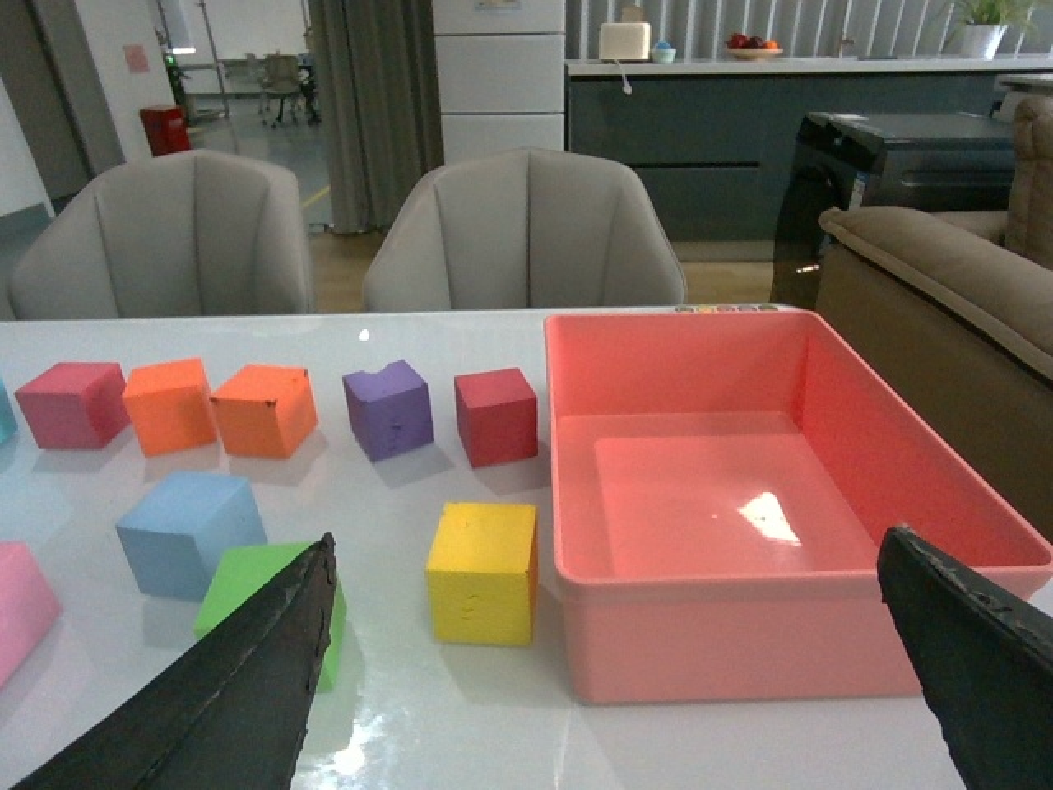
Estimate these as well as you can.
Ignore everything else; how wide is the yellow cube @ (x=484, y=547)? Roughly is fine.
6 cm
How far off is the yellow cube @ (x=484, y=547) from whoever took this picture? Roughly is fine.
39 cm
